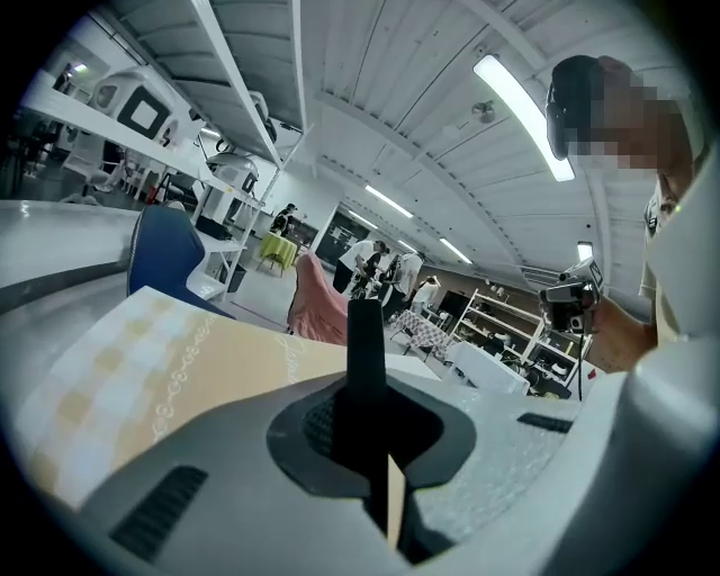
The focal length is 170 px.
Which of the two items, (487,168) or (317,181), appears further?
(317,181)

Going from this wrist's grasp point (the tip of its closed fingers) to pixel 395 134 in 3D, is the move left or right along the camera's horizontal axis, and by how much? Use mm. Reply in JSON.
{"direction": "right", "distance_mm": 472}

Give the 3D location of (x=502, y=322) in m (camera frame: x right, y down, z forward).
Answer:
(3.356, 0.837, 3.343)

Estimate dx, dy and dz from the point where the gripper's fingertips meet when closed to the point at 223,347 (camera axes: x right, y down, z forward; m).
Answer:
(-0.229, 0.043, 0.112)

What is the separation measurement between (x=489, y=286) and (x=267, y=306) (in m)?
5.21

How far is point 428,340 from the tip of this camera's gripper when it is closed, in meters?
2.96

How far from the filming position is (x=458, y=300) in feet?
15.77

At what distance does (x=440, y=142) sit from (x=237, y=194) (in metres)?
2.40

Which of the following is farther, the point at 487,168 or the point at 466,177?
the point at 466,177

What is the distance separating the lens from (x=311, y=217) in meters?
4.57

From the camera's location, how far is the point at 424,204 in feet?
11.49

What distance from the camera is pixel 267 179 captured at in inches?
161.88

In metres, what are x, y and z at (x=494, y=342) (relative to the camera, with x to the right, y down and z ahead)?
(2.988, 1.245, 3.162)

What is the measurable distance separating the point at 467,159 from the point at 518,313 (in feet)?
11.66

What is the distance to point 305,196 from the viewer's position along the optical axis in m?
4.37

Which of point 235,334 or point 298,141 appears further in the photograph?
point 298,141

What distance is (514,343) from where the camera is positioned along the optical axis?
3014mm

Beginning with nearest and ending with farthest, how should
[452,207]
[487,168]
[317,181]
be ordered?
[487,168], [452,207], [317,181]

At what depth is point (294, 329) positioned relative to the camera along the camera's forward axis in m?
1.19

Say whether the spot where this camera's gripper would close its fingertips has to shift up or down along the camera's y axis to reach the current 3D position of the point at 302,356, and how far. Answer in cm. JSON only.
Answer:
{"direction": "down", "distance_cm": 8.4}

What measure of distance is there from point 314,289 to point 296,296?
0.945 feet

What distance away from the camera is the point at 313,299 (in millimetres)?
1169

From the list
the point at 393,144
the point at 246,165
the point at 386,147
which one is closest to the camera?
the point at 246,165

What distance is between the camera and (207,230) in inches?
41.60

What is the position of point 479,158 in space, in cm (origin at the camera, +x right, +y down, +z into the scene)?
(149.9, -163.8, 158.8)

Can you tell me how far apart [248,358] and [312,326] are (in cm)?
101.0

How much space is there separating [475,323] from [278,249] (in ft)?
16.77
